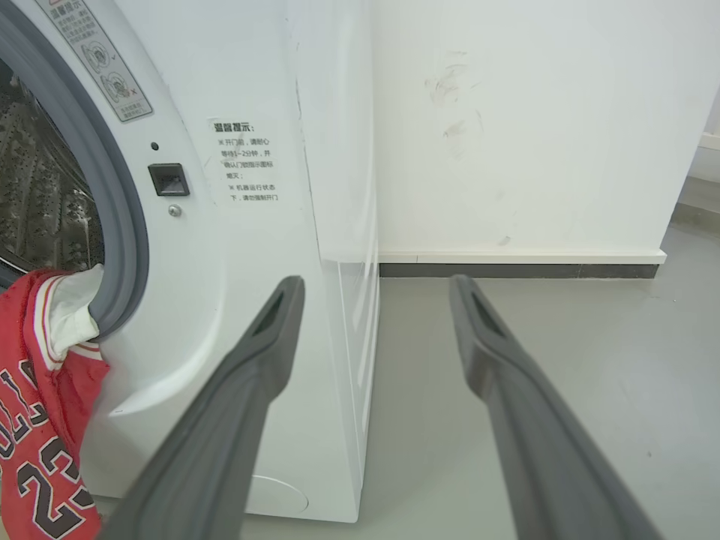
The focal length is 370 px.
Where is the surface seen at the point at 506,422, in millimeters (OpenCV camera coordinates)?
(29, 30, 72)

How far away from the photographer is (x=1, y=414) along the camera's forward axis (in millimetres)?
354

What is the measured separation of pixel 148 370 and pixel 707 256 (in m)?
1.285

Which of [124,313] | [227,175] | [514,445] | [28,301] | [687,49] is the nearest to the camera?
[514,445]

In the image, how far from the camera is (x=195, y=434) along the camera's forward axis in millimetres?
65

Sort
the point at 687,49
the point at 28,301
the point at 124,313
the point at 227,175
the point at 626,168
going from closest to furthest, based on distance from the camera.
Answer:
the point at 227,175
the point at 124,313
the point at 28,301
the point at 687,49
the point at 626,168

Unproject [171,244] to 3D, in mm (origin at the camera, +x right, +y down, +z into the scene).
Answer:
(-140, -19, 277)

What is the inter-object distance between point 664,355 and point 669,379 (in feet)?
0.221

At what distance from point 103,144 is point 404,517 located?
0.536 m

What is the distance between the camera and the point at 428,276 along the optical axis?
953mm

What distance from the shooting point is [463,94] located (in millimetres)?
719

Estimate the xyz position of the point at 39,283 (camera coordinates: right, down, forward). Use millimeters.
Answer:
(-320, 14, 370)

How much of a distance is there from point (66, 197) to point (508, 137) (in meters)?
0.838

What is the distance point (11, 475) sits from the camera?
1.177 feet

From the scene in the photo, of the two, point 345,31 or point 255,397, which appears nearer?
point 255,397

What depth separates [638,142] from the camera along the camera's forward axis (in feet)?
2.361

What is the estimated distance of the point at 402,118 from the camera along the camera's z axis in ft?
2.491

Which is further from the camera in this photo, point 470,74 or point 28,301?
point 470,74

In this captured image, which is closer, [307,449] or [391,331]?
[307,449]

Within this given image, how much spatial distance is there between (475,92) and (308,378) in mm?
651

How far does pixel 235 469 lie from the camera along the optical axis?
65mm

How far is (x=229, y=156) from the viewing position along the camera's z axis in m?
0.214

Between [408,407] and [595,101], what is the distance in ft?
2.230
